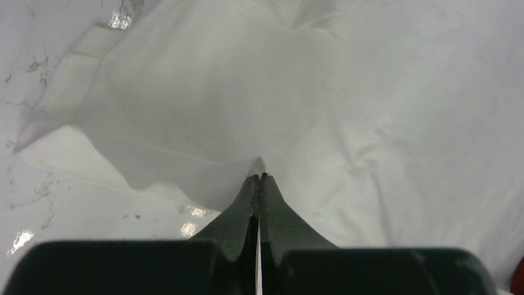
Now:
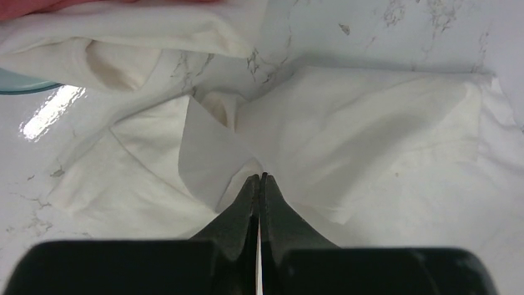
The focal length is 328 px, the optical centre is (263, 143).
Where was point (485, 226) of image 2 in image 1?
[510, 23]
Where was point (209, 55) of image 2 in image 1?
out of view
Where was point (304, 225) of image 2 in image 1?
on the gripper
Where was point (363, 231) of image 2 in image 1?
[375, 60]
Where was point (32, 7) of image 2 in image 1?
out of view
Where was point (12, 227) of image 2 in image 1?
[11, 141]
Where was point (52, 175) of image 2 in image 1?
[28, 70]
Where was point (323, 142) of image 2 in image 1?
out of view
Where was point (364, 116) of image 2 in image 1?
out of view
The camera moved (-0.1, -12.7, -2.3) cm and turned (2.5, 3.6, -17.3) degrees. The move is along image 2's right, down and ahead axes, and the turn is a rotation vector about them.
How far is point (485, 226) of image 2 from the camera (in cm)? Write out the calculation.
Same point in image 1: (510, 23)
Lens distortion: small
Corrected for the turn = (510, 23) rotated by (-2.5, -3.6, 17.3) degrees = (498, 115)
Shift in y = 115 − 226 = -111 px
Pixels from centre = 115 − 143 = -28 px
Depth = (focal length × move down − pixels from centre × move ahead) / shift = (328 × (-12.7) − (-28) × (-2.3)) / (-111) = (-4165.6 − 64.4) / (-111) = -4230 / (-111) = 38.1 cm
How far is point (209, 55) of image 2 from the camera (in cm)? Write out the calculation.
Same point in image 1: out of view, so can't triangulate
Depth ≈ 25.5 cm
